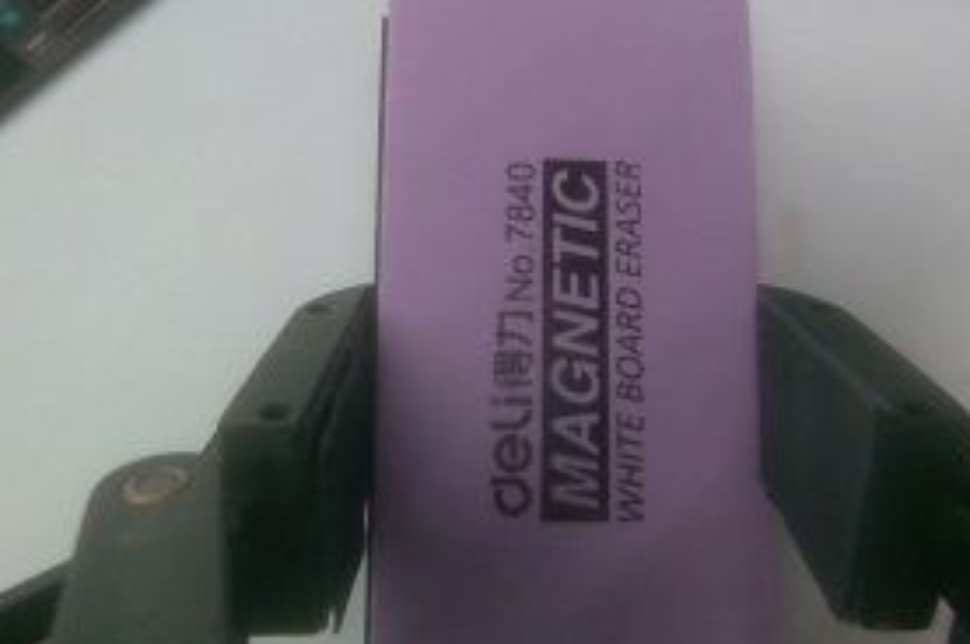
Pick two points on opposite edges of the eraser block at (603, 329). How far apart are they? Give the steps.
True size ≈ 4.4 cm
Opposite edges: (379, 329), (754, 329)
Size in pixels = 754 - 379 = 375 px
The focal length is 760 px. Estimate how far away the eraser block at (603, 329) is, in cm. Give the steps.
Depth = focal length · true size / size in pixels = 760 · 4.4 / 375 = 8.9 cm
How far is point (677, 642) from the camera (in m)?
0.086
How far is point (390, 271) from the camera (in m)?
0.088
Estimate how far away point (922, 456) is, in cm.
6.6
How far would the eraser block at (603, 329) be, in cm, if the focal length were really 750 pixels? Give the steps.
Depth = focal length · true size / size in pixels = 750 · 4.4 / 375 = 8.8 cm
